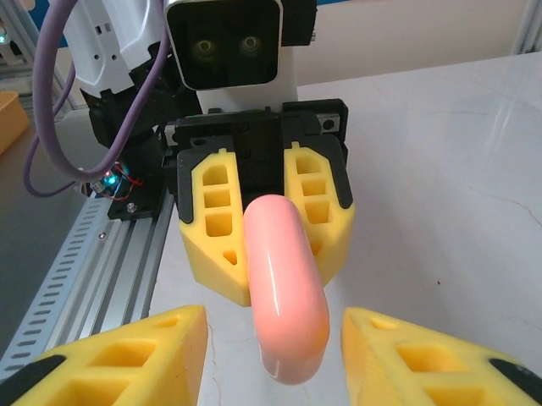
Q1. Does a 0.4 in opening suffice to grasp the case at (284, 287) across its width? Return a boolean.
A1. false

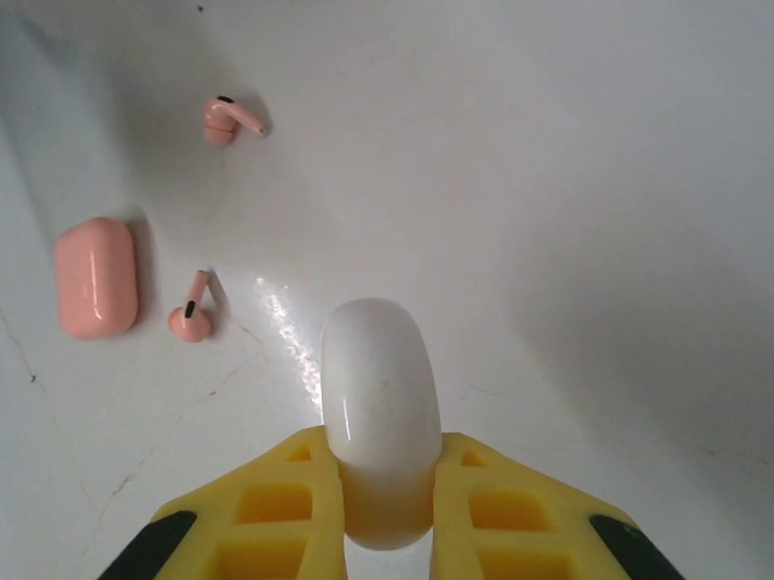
Q2. Does a 1.4 in opening suffice to grasp the white round disc at (377, 411) across its width? Return a boolean.
A2. true

